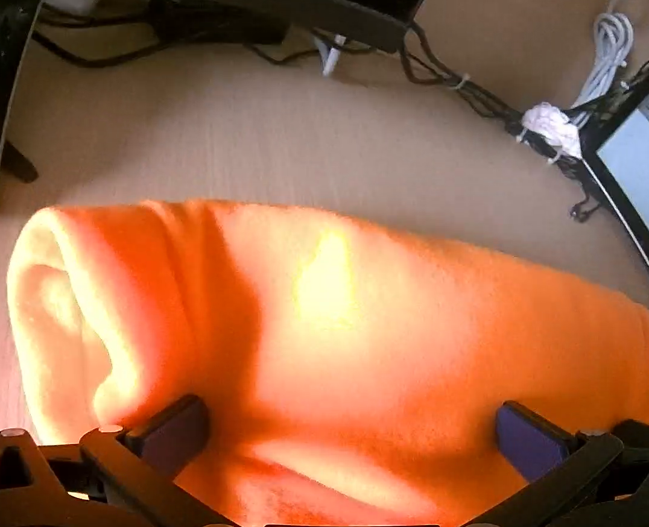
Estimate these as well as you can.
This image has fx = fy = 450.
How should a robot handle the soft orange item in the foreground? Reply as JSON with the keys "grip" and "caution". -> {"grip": "pinch a fold gently but firmly", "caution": "lift slowly so it does not slip or unfold"}
Let me check the distance from the beige desk at <258, 139> to the point at <345, 140>. Answer in centimeters. -> 6.5
Distance of the point at <321, 174> from the lens? Answer in centimeters. -> 26.6
Compared with the point at <526, 432>, is the point at <70, 77> farther from the camera? (Y/N) -> Y.
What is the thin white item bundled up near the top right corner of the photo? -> a coiled white cable
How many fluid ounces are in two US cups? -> 16 fluid ounces
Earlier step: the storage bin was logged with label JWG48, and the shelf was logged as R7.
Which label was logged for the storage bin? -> JWG48
Distance of the beige desk at <258, 139> from the lens? Answer in centimeters. -> 26.3
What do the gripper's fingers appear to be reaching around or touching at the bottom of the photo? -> orange fabric
